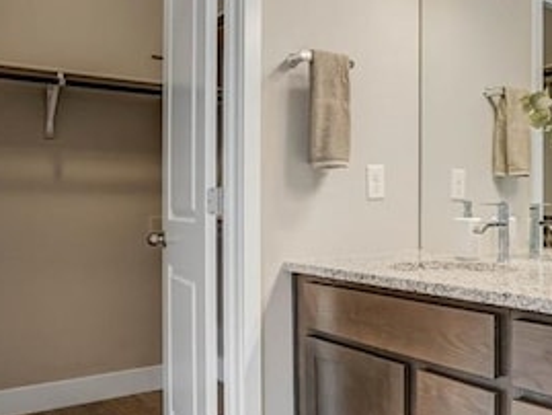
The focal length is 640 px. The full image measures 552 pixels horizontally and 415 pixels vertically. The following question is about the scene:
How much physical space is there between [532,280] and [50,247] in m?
2.72

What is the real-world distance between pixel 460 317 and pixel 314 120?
876 mm

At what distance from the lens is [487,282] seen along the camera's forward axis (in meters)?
1.46

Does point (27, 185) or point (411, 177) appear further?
point (27, 185)

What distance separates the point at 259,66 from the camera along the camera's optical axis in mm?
2050

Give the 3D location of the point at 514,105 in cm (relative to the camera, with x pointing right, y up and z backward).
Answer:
(81, 35, -208)

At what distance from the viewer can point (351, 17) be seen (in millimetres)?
2227

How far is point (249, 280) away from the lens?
6.64ft

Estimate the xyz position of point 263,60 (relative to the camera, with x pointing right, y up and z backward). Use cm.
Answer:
(-3, 46, -207)

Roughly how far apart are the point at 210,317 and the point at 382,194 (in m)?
0.71

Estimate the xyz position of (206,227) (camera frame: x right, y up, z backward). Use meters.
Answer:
(-0.21, -0.06, -2.16)

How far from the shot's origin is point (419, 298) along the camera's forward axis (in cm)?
153

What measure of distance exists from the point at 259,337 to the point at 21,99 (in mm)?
2106

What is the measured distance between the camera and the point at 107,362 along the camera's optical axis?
373 centimetres

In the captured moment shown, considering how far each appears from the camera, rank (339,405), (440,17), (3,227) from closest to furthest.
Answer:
(339,405)
(440,17)
(3,227)

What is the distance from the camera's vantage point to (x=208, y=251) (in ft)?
6.99

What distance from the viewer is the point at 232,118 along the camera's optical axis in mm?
2052

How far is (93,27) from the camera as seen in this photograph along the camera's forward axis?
3671 millimetres

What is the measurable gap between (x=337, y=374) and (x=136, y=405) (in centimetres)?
200

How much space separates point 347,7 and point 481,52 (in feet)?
1.63

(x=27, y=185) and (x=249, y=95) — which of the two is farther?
(x=27, y=185)

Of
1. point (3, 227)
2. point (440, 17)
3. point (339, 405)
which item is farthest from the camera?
point (3, 227)
